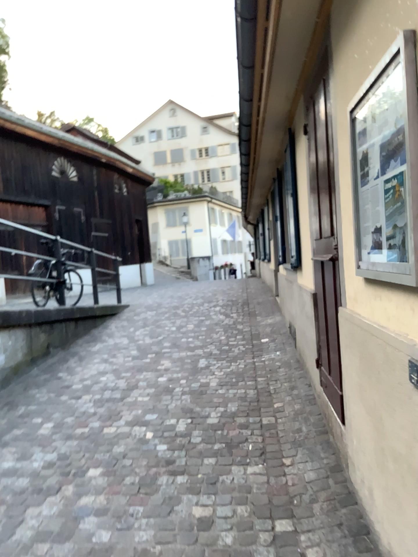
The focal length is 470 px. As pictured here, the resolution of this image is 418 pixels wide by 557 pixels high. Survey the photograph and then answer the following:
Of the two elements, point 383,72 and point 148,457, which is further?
point 148,457

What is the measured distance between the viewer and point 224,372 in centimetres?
470

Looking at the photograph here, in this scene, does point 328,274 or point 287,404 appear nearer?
point 328,274

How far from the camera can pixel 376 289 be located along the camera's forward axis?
186cm

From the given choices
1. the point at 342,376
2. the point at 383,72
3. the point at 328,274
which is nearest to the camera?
the point at 383,72

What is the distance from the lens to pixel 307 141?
322cm

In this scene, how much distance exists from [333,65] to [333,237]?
109 cm

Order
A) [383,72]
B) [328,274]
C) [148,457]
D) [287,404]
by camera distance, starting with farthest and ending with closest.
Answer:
[287,404] → [328,274] → [148,457] → [383,72]

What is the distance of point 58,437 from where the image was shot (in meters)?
3.40

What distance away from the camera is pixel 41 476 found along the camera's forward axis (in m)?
2.86

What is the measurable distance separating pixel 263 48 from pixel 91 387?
10.7ft

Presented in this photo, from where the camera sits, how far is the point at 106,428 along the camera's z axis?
348 centimetres

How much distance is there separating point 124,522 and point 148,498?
0.72 ft

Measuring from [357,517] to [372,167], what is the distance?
1609 millimetres

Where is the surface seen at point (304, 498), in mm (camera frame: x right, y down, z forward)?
(504, 1176, 2439)

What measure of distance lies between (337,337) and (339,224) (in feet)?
2.68

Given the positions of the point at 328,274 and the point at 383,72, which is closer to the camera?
the point at 383,72

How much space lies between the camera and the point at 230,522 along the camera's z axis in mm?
2312

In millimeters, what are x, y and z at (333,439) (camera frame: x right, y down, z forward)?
(791, 1057, 2963)

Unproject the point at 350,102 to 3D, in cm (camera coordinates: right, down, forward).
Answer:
(60, -72, 198)

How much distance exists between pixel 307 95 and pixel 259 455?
7.69 ft

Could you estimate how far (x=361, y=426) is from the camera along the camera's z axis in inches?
85.5

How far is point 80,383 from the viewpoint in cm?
459
